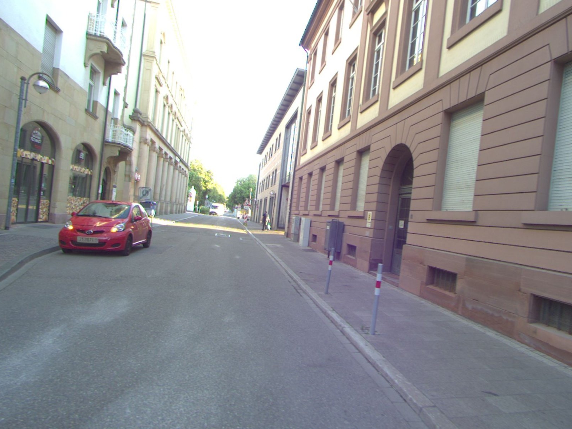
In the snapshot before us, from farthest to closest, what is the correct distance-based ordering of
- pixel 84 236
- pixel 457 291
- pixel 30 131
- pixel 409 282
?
pixel 30 131 → pixel 84 236 → pixel 409 282 → pixel 457 291

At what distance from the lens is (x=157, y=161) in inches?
1403

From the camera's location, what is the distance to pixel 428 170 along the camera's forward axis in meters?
8.08

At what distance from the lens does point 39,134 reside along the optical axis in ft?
44.6

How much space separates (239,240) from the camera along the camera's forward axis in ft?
66.7

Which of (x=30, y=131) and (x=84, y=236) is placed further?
(x=30, y=131)

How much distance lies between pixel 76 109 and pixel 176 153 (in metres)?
26.9

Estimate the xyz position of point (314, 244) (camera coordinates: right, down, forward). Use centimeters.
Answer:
(145, 145, 1738)

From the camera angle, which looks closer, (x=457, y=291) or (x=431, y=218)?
(x=457, y=291)

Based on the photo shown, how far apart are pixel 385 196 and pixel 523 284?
235 inches

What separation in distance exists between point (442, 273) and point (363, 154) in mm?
6573

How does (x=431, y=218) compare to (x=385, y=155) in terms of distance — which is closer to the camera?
(x=431, y=218)

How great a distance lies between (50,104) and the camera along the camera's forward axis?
45.1 ft

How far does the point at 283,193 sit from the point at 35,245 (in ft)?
81.8

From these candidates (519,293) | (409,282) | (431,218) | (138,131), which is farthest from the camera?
(138,131)

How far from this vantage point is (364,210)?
11665 mm

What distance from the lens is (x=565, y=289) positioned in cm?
444

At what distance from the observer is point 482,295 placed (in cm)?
585

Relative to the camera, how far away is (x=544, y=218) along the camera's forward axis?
15.9 feet

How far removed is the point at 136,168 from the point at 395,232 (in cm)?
2247

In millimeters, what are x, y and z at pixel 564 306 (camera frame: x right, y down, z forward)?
(3849, 1220, 4654)

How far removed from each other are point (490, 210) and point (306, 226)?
13.0m

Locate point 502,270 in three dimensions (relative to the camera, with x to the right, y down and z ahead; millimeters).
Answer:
(3500, 874, 5504)
